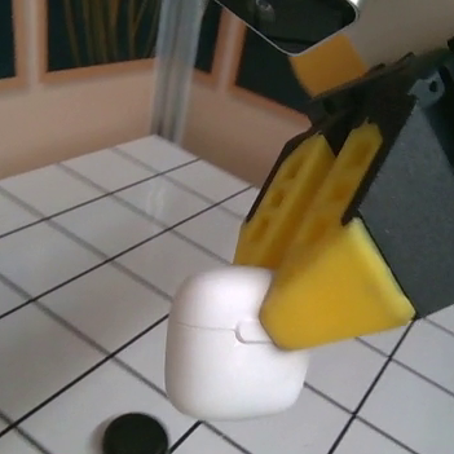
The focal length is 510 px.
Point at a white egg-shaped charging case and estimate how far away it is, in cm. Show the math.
Location: (225, 369)
Endpoints: (237, 267), (237, 418)
Span in the image = 418 - 267 = 151 px
True span ≈ 4.3 cm
Depth = focal length · true span / span in the image = 510 · 4.3 / 151 = 14.5 cm
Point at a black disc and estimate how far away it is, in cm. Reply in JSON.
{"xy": [133, 444], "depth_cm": 36.8}
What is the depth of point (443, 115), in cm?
14.8
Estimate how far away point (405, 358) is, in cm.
54.2
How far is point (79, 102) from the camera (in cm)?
69.3
